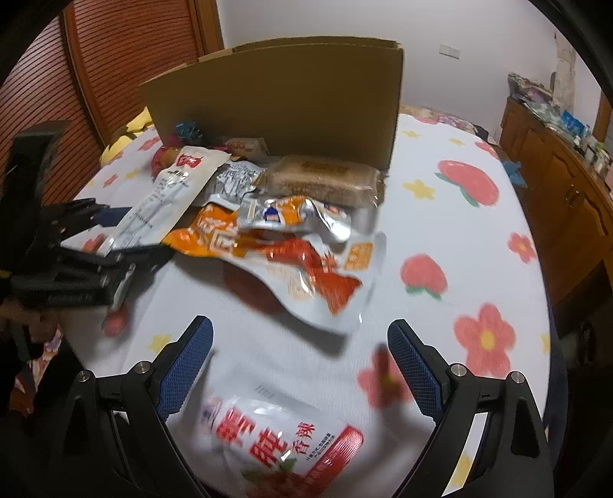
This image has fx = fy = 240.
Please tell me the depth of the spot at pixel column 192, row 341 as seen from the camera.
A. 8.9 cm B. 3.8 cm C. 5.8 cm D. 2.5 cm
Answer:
A
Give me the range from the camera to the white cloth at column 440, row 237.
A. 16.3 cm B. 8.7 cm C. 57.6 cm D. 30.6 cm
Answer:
A
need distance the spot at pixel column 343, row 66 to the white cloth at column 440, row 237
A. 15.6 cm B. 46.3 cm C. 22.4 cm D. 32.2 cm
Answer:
A
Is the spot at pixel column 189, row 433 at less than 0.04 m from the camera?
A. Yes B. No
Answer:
B
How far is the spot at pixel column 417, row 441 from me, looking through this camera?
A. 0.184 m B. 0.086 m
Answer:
B
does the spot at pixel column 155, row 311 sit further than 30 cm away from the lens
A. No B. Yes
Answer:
A
